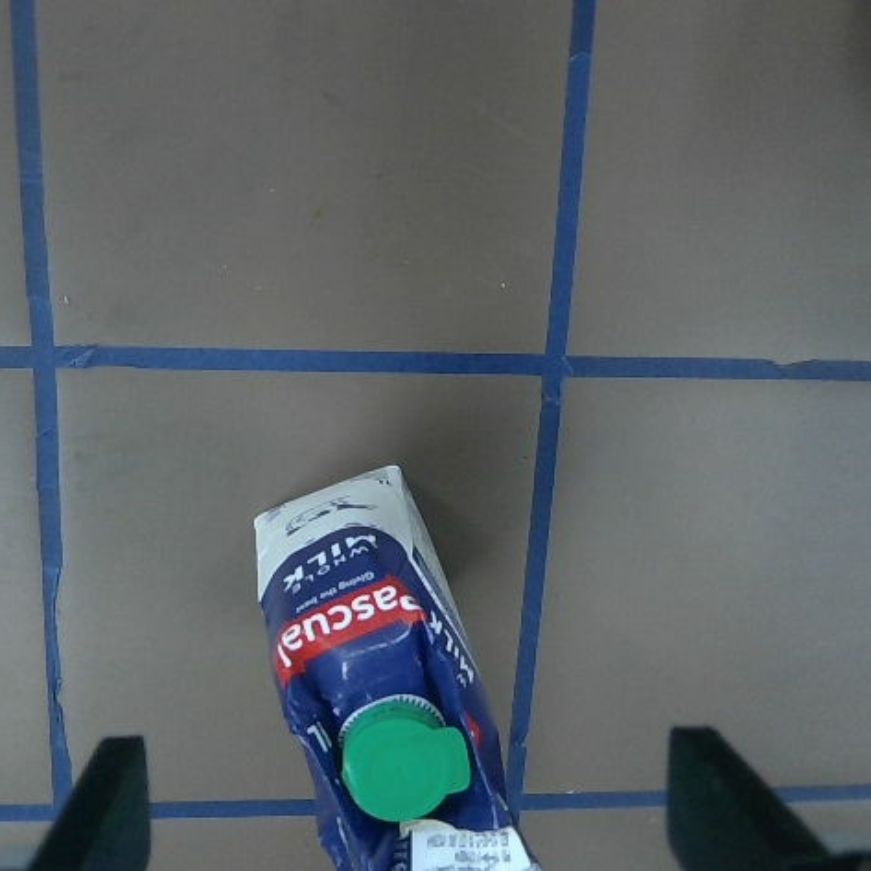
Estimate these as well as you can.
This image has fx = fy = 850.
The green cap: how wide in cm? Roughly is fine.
3 cm.

